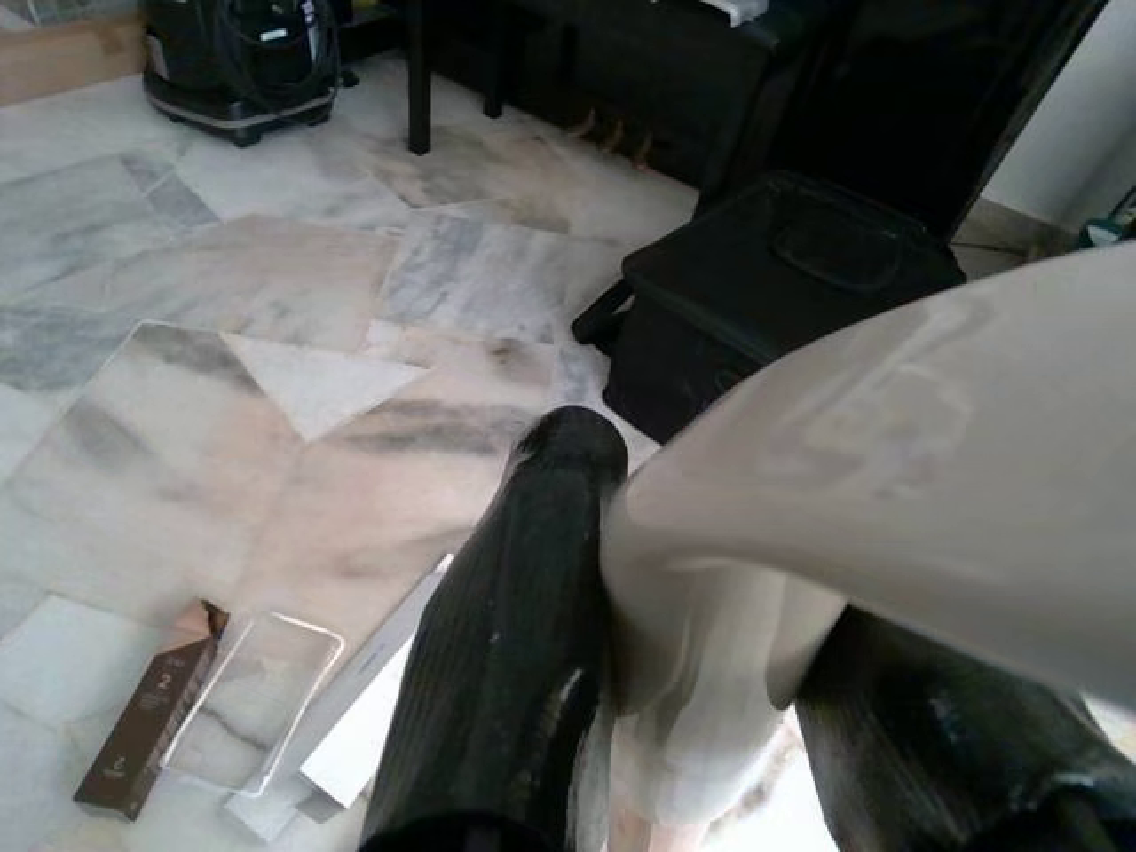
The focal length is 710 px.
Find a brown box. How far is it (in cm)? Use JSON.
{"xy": [119, 780], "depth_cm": 63.0}
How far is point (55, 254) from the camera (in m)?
1.12
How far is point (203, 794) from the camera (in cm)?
66.7
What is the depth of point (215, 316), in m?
1.09
